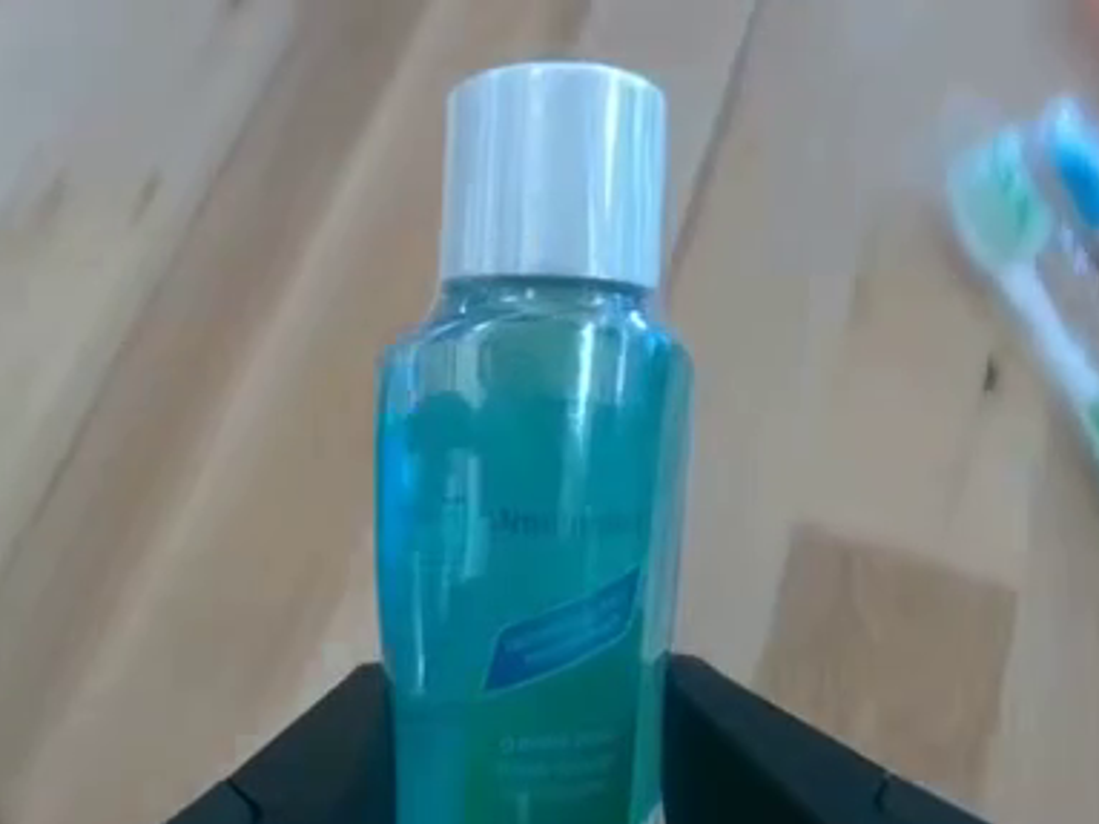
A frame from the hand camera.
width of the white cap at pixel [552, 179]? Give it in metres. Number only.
0.021
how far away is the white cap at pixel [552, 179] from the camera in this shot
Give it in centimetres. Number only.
8.8
